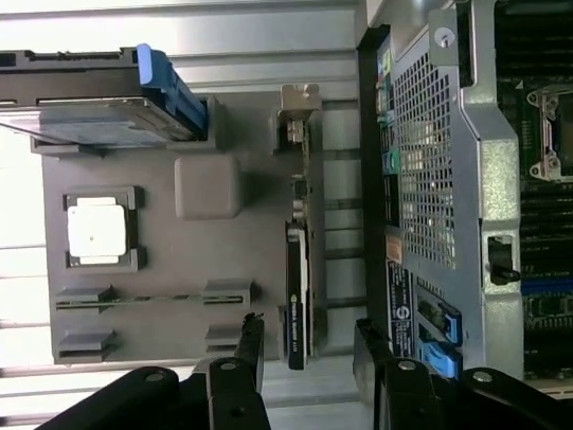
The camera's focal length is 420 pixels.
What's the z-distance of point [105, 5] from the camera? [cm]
32.9
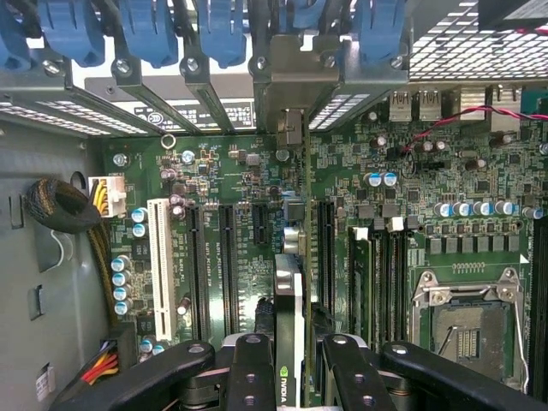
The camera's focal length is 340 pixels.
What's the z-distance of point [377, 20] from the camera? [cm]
8.6
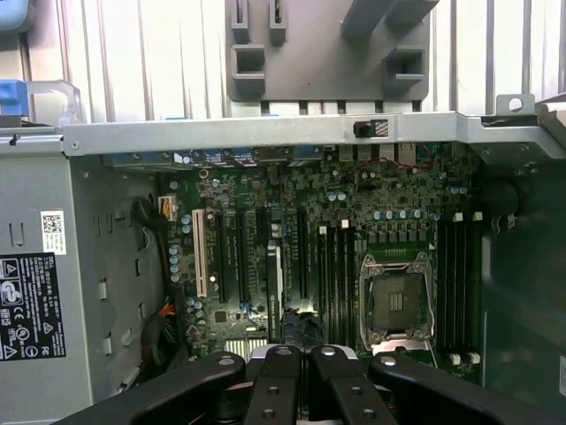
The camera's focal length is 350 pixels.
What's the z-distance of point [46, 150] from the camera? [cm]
19.5
